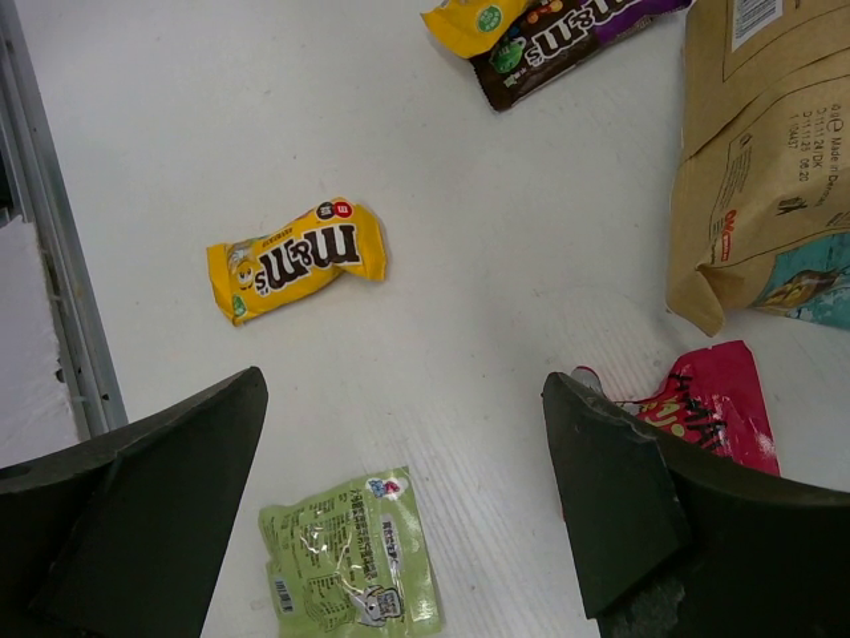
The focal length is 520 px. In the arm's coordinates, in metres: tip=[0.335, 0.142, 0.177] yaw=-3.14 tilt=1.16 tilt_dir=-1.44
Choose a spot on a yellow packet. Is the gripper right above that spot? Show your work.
Yellow packet: at (295, 259)
Going straight down, the gripper lands at: (492, 423)
Error right in the picture ≈ -0.118 m
Error up in the picture ≈ 0.100 m
Picture right, in the arm's axes = (cos(yaw), sin(yaw)) = (cos(-3.14), sin(-3.14)) = (-1.000, -0.002)
Picture up, in the arm's axes = (-sin(yaw), cos(yaw)) = (0.002, -1.000)
Move = error right × picture right + error up × picture up = -0.118 × (-1.000, -0.002) + 0.100 × (0.002, -1.000) = (0.118, -0.100) m
Target = tip + move = (0.335, 0.142) + (0.118, -0.100) = (0.453, 0.042) m
Distance to move = √(0.118² + (-0.100)²) = 0.155 m
Lined up (within 0.02 m)? 0.155 ≥ 0.02, so no
